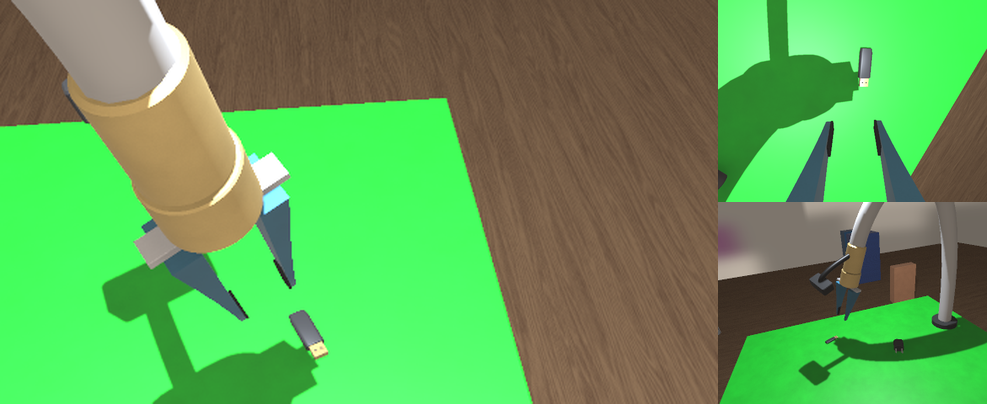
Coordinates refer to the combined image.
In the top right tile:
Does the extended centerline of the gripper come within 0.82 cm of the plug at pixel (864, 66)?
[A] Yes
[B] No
[B] No
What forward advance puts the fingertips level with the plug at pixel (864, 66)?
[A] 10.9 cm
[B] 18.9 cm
[A] 10.9 cm
